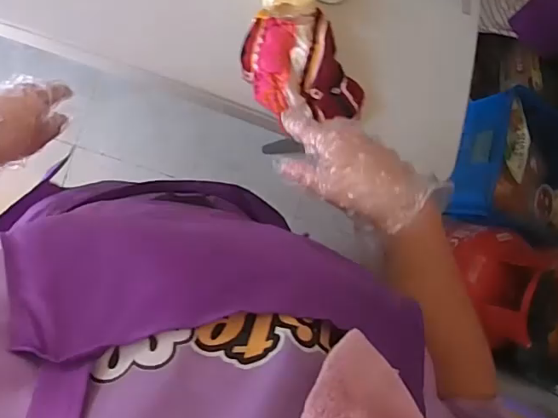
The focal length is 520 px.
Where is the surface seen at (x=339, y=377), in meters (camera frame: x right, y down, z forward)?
(0.025, 0.061, 0.184)

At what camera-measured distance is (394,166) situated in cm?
43.6

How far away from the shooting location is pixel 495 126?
4.484 feet

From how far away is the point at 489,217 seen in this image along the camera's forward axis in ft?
4.735

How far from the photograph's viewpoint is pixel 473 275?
1.169m

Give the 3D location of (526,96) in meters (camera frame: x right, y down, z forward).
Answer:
(0.765, -0.296, 1.418)

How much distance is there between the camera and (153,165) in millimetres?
1277

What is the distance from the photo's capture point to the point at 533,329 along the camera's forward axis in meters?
1.126

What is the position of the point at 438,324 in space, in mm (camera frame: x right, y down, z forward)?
(137, 95, 415)

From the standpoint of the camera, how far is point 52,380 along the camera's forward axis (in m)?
0.173

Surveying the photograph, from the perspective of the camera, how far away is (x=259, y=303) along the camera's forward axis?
220mm

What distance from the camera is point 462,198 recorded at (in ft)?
4.964
